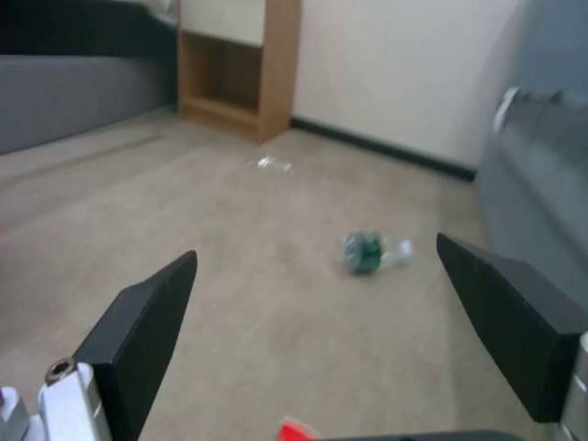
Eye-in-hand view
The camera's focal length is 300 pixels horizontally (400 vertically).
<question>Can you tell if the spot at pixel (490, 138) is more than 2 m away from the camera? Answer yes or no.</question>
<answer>no</answer>
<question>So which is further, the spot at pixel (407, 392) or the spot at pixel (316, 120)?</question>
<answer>the spot at pixel (316, 120)</answer>
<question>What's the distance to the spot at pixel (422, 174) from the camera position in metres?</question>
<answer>1.23 m</answer>
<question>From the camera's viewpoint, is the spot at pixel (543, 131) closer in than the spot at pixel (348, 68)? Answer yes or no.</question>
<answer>yes</answer>
